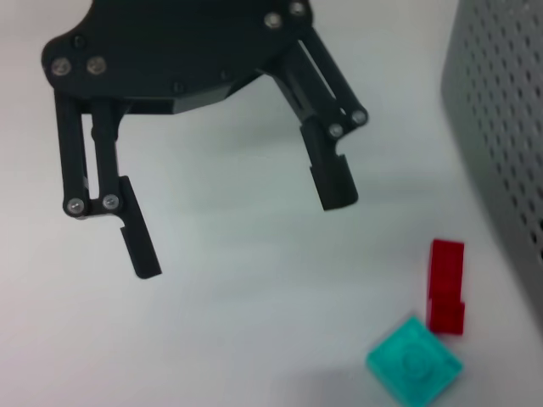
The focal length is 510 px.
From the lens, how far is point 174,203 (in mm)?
303

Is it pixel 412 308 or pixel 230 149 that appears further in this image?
pixel 230 149

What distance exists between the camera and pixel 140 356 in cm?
25.2

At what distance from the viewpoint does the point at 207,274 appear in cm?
27.6

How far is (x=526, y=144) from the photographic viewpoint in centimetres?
23.2

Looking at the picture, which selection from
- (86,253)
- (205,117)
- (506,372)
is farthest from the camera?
(205,117)

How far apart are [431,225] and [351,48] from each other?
0.16 meters

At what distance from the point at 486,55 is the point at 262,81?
0.15 metres

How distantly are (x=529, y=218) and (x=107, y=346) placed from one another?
0.21 m

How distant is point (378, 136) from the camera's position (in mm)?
327

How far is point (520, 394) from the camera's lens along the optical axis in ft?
0.78

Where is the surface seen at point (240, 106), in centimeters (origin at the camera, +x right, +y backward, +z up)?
(-2.4, -34.7, 6.8)

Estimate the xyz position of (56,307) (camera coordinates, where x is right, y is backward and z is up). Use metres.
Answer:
(-0.114, -0.268, -0.052)

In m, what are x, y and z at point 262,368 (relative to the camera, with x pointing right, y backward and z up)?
(-0.007, -0.247, -0.078)

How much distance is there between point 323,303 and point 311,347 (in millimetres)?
24

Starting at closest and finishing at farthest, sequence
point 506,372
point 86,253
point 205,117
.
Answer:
1. point 506,372
2. point 86,253
3. point 205,117

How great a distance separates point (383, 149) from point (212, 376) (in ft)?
0.56

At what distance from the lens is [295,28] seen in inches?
6.18

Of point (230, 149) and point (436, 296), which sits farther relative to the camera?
point (230, 149)

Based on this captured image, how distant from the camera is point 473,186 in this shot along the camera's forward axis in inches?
11.76

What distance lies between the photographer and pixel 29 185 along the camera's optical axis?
31.5 centimetres

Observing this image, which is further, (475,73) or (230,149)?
(230,149)

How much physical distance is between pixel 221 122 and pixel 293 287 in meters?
0.13
